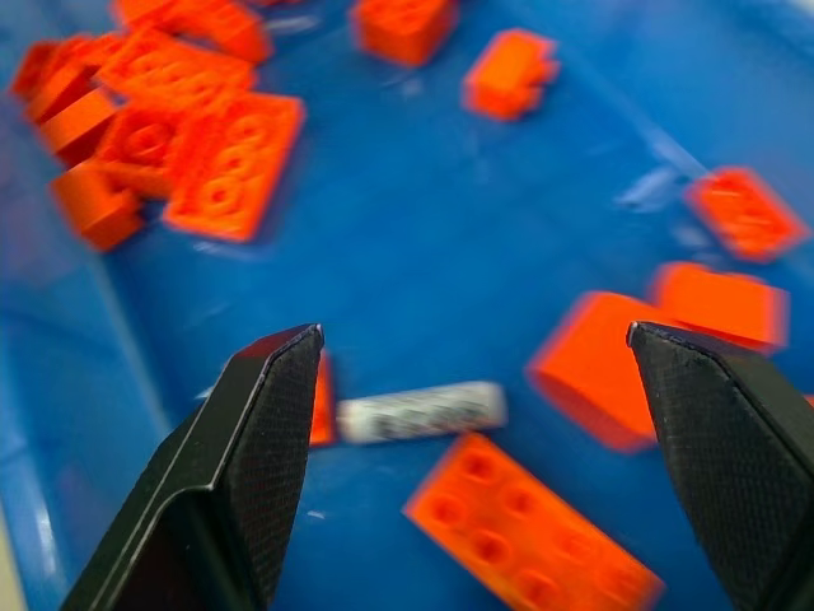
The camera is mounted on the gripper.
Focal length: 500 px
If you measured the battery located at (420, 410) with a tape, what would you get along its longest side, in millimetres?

50 millimetres

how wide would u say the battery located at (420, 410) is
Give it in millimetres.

14 millimetres

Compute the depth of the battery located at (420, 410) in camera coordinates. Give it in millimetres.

141 millimetres

